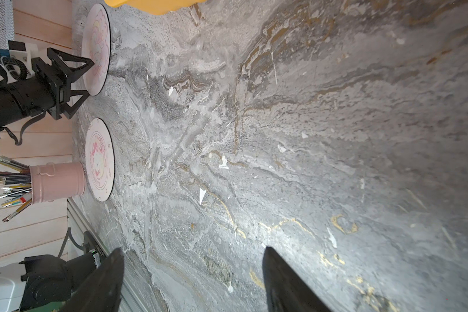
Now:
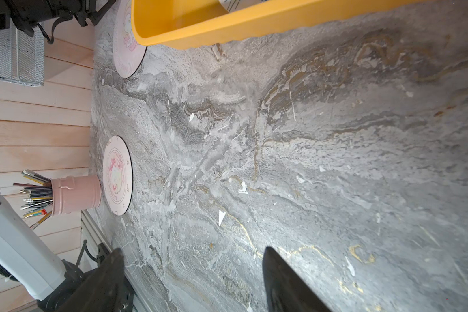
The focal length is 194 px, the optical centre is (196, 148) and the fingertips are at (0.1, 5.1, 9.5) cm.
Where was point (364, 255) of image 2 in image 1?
[347, 224]
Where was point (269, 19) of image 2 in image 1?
out of view
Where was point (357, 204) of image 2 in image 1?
[340, 171]
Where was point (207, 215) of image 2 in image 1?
[188, 195]
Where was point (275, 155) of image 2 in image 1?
[256, 124]
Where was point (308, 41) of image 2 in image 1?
out of view
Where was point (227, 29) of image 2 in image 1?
out of view
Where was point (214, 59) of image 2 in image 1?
[193, 24]
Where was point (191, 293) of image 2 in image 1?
[174, 275]
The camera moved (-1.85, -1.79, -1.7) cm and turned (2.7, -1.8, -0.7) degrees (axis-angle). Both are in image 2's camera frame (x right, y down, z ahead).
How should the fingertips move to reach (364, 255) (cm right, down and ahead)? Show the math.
In image 1: (347, 224)
Lens distortion: small, but non-square pixels can throw off triangulation
Depth ≈ 14.5 cm
Right of the camera ≈ 12.7 cm
Down from the camera ≈ 7.5 cm
Offset = (right, down, depth) − fingertips = (12.7, 7.5, 14.5) − (0.1, 5.1, 9.5) = (12.6, 2.4, 5.0) cm
Is that point where the fingertips would close? no
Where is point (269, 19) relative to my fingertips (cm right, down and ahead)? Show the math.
In image 1: out of view, so can't triangulate
Depth ≈ 15.5 cm
Right of the camera ≈ 5.9 cm
Down from the camera ≈ -9.6 cm
Offset = (right, down, depth) − fingertips = (5.9, -9.6, 15.5) − (0.1, 5.1, 9.5) = (5.8, -14.7, 6.0) cm
Is that point where the fingertips would close? no
